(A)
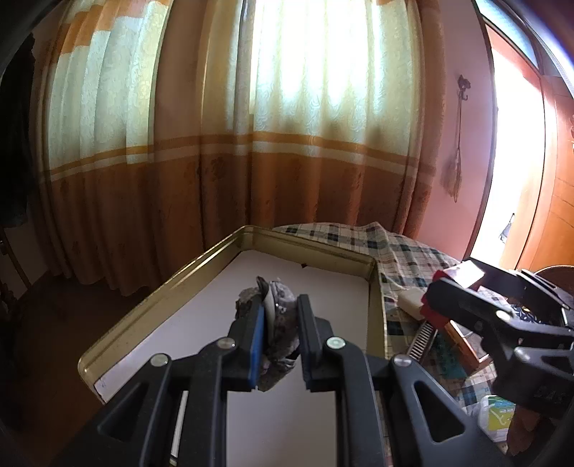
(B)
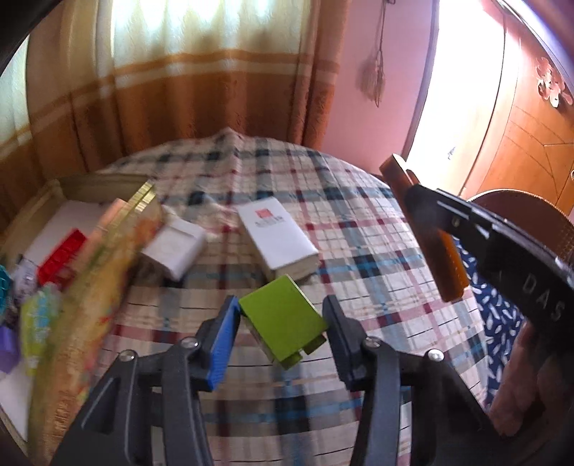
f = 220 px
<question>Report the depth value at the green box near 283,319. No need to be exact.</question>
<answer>4 inches</answer>
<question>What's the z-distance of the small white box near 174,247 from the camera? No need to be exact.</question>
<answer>6 inches</answer>
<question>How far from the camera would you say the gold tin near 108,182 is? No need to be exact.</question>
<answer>7 inches</answer>
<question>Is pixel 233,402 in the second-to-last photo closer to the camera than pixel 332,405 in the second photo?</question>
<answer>nope</answer>
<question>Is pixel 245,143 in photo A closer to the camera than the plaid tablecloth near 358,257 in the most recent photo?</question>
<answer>nope</answer>
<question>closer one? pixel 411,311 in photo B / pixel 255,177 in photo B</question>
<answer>pixel 411,311 in photo B</answer>
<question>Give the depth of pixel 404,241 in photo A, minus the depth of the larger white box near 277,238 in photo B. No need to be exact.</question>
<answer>10 inches</answer>
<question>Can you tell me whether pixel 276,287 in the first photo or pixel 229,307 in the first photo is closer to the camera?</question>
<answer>pixel 276,287 in the first photo</answer>
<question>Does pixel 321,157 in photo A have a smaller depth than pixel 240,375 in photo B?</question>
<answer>nope</answer>
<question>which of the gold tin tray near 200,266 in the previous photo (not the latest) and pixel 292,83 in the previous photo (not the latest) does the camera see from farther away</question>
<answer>pixel 292,83 in the previous photo (not the latest)</answer>
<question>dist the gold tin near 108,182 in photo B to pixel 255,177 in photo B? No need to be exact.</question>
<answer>7 inches</answer>
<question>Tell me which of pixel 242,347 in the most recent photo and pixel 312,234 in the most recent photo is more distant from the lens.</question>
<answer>pixel 312,234 in the most recent photo</answer>
